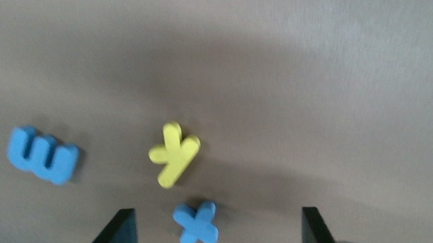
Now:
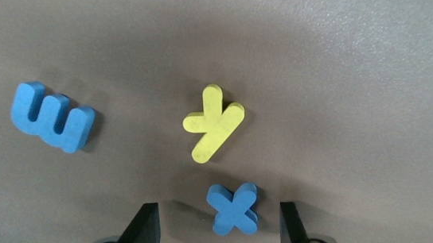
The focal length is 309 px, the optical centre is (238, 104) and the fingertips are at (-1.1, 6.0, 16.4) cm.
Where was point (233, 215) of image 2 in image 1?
[196, 229]
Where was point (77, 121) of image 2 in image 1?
[64, 158]
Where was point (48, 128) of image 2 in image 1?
[39, 164]
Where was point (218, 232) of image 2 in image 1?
out of view
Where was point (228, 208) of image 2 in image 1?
[192, 224]
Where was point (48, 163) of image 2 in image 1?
[41, 193]
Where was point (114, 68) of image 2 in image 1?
[92, 112]
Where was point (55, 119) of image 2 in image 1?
[45, 157]
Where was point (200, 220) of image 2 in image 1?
[170, 233]
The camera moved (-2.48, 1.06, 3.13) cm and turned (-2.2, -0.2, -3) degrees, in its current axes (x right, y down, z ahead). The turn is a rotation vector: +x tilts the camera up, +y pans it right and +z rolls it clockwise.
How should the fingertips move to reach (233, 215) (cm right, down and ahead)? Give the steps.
Match in image 1: (196, 229)
Lens distortion: small
Corrected for the turn = (196, 229) rotated by (2.2, 0.2, 3) degrees = (192, 213)
Disparity in x = 192 − 233 = -41 px
Pixels from centre = 192 − 238 = -46 px
Depth = (focal length × move right − pixels from centre × move ahead) / disparity = (309 × (-2.48) − (-46) × 3.13) / (-41) = (-766.32 − (-143.98)) / (-41) = -622.34 / (-41) = 15.2 cm
Right of the camera = (x − centre x) × depth / focal length = (233 − 238) × 15.2 / 309 = -0.2 cm
Down from the camera = (y − centre y) × depth / focal length = (215 − 104) × 15.2 / 309 = 5.5 cm
Offset = (right, down, depth) − fingertips = (-0.2, 5.5, 15.2) − (-1.1, 6.0, 16.4) = (0.9, -0.5, -1.2) cm
Would the fingertips close on that exact spot? yes
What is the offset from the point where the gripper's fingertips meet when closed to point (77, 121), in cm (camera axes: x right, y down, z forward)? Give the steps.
Match in image 1: (64, 158)
Lens distortion: small
Corrected for the turn = (64, 158) rotated by (2.2, 0.2, 3) degrees = (64, 137)
Disparity in y = 137 − 121 = 16 px
Pixels from centre = 137 − 104 = 33 px
Depth = (focal length × move down − pixels from centre × move ahead) / disparity = (309 × 1.06 − 33 × 3.13) / 16 = (327.54 − 103.29) / 16 = 224.25 / 16 = 14.0 cm
Right of the camera = (x − centre x) × depth / focal length = (77 − 238) × 14.0 / 309 = -7.3 cm
Down from the camera = (y − centre y) × depth / focal length = (121 − 104) × 14.0 / 309 = 0.8 cm
Offset = (right, down, depth) − fingertips = (-7.3, 0.8, 14.0) − (-1.1, 6.0, 16.4) = (-6.2, -5.2, -2.4) cm
Would the fingertips close on that exact spot? no
